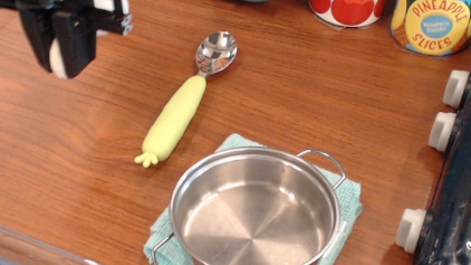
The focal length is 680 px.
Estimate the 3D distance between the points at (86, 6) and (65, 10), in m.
0.01
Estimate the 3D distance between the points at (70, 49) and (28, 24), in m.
0.03
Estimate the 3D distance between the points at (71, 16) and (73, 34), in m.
0.01
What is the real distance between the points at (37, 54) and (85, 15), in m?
0.05
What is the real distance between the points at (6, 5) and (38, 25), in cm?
3.1
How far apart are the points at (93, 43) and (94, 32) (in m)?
0.008
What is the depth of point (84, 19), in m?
0.43
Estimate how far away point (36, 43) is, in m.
0.45
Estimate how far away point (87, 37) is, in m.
0.45
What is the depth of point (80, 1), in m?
0.42
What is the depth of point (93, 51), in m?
0.46
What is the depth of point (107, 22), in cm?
42.2
